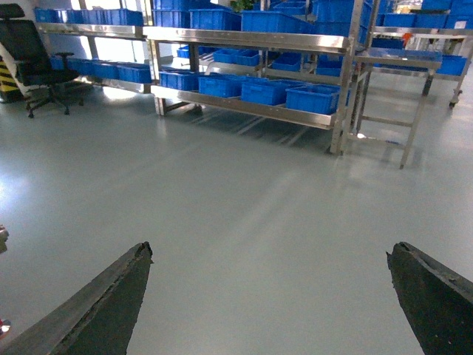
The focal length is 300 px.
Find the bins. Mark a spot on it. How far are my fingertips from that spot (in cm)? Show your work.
Where the fingertips would meet: at (268, 251), depth ≈ 10.1 cm
Bins: at (314, 97), depth ≈ 222.0 cm
Forward = object depth - fingertip depth = 222.0 - 10.1 = 211.9 cm
Right of the fingertips ≈ 53.5 cm
Down from the fingertips ≈ -66.4 cm
Distance = sqrt(forward^2 + right^2 + down^2) = sqrt(211.9^2 + 53.5^2 + (-66.4)^2) = 228.4 cm
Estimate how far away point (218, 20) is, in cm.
234.4
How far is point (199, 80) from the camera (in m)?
2.661
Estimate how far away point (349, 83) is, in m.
2.273
